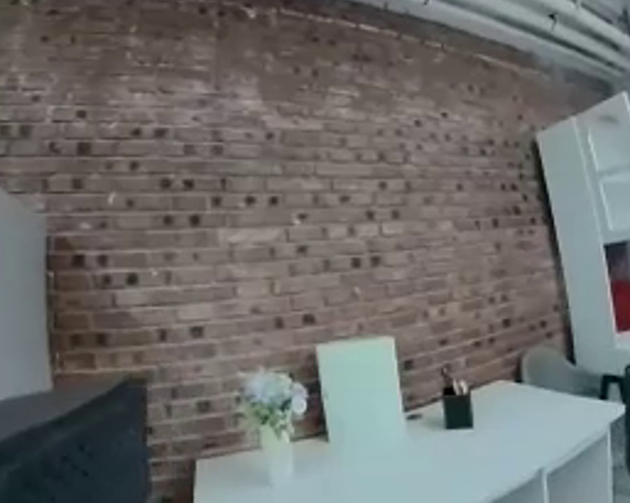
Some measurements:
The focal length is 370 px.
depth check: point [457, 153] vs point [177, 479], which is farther Point [457, 153].
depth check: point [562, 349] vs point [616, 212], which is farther Point [562, 349].
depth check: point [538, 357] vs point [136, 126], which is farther Point [538, 357].
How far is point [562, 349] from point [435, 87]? 1.51m.
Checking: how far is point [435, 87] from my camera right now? 1.57m.
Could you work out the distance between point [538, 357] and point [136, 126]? 1.90m.
